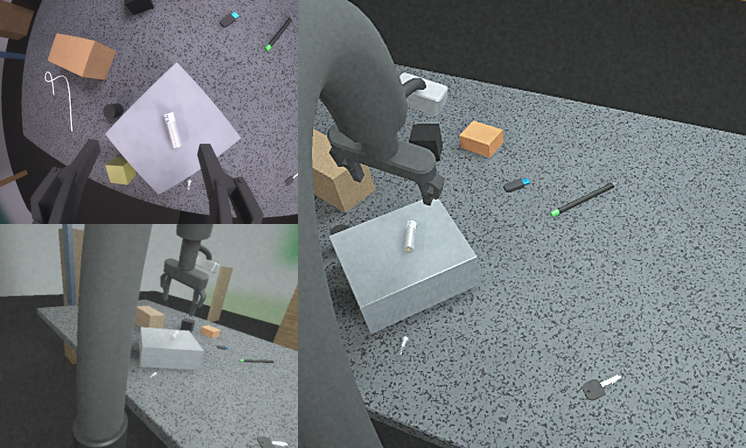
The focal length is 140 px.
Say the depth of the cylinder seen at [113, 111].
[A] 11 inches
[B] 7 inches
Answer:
[A] 11 inches
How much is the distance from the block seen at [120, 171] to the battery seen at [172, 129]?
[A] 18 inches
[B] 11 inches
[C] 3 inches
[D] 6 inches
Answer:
[D] 6 inches
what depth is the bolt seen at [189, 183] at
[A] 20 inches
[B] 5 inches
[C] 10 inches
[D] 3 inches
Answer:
[C] 10 inches
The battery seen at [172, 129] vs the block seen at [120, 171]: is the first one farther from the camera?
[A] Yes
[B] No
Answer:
[B] No
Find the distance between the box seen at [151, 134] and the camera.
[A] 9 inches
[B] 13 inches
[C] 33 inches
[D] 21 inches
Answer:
[A] 9 inches
